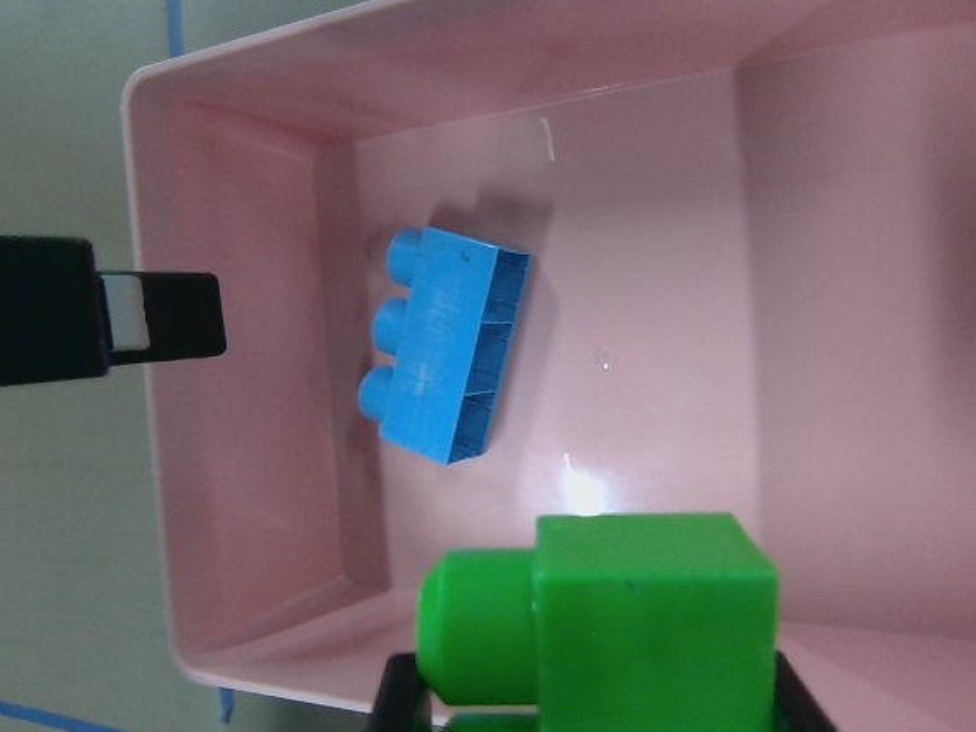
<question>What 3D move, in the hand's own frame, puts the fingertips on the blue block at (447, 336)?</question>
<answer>4.6 centimetres to the left, then 6.7 centimetres up, then 18.3 centimetres forward</answer>
